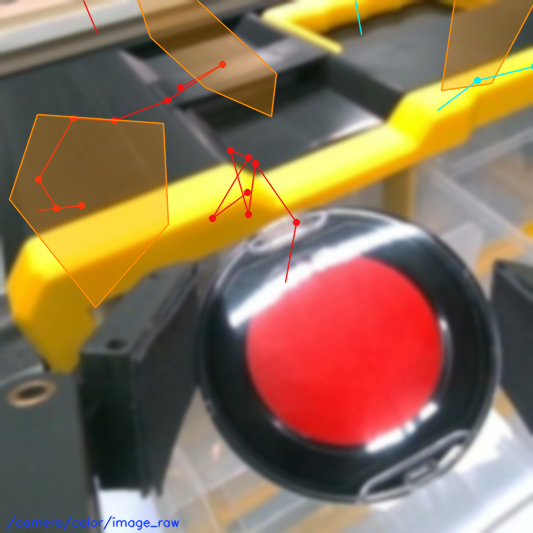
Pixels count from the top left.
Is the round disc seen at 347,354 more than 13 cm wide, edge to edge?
no

